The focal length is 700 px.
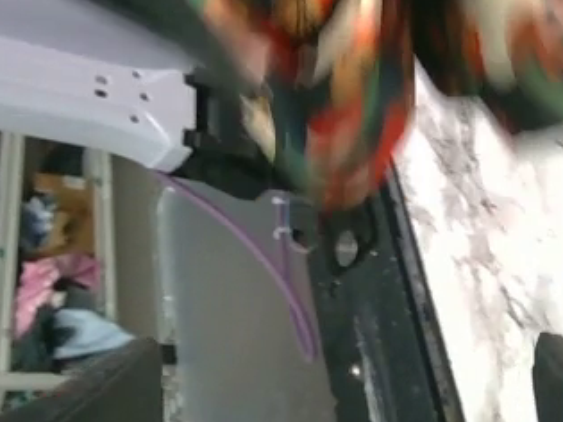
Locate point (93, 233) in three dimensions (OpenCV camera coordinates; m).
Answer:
(-0.612, 0.078, 2.430)

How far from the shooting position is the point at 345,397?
563 millimetres

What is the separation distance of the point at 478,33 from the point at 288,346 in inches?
21.93

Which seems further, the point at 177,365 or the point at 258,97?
the point at 177,365

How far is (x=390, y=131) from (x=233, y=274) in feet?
2.262

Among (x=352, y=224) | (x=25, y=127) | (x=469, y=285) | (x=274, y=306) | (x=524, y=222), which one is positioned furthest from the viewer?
(x=274, y=306)

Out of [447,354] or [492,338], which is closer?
[492,338]

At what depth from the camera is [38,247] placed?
234.9 cm

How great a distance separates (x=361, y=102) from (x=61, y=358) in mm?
2126

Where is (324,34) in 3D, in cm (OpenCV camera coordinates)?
(0.9, -3.4, 13.8)

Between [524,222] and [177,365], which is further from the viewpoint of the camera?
[177,365]

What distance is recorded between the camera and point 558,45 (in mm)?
125

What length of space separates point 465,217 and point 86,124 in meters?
0.260

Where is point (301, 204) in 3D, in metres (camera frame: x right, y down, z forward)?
(0.020, -0.005, 0.676)

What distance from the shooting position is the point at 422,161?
1.670 ft

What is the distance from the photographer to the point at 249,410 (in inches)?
28.95

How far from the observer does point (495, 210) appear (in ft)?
1.409

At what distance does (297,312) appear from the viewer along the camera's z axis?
2.143ft

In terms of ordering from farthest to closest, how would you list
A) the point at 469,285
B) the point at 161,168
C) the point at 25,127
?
the point at 161,168 > the point at 25,127 > the point at 469,285

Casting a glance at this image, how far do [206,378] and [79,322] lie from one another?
1411mm

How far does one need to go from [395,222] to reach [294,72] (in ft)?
1.316

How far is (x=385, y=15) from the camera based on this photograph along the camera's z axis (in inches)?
5.22

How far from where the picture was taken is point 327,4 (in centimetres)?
13.7
